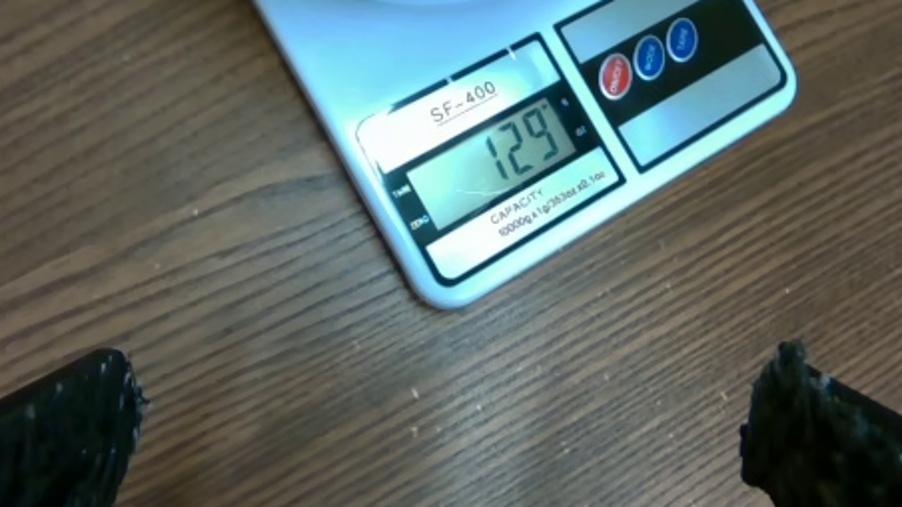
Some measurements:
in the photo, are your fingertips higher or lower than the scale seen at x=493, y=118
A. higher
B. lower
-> B. lower
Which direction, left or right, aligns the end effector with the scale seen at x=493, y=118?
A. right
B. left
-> A. right
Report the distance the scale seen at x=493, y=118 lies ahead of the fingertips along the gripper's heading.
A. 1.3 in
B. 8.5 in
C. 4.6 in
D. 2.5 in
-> C. 4.6 in
